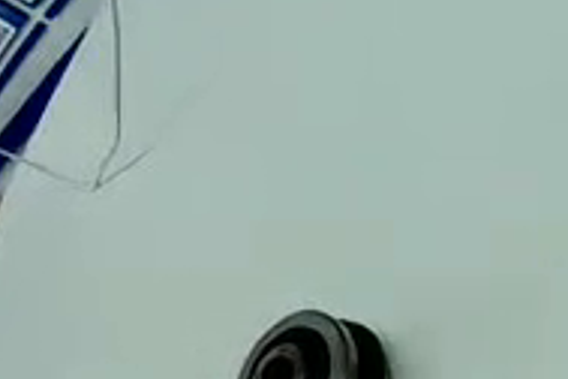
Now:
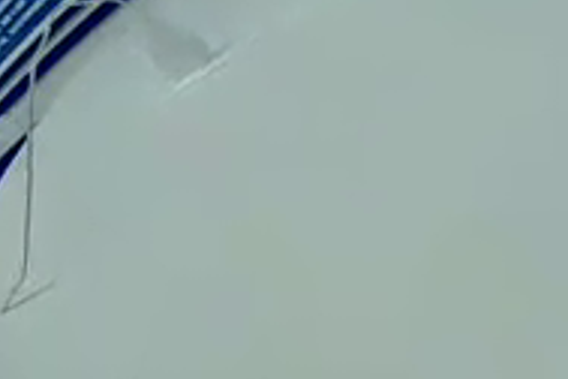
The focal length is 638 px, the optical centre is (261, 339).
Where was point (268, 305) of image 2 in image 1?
[464, 123]
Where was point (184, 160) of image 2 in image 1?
out of view
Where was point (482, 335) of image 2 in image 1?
out of view
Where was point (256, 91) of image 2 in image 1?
out of view
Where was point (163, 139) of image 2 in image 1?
out of view
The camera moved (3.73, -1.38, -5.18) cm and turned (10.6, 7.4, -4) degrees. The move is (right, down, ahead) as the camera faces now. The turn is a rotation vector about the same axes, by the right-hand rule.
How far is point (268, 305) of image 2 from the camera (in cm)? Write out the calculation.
Match in image 1: (464, 123)
Lens distortion: too large to triangulate
Estimated depth ≈ 24.4 cm
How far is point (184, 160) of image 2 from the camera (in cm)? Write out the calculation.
Match in image 1: out of view, so can't triangulate
Estimated depth ≈ 40.2 cm
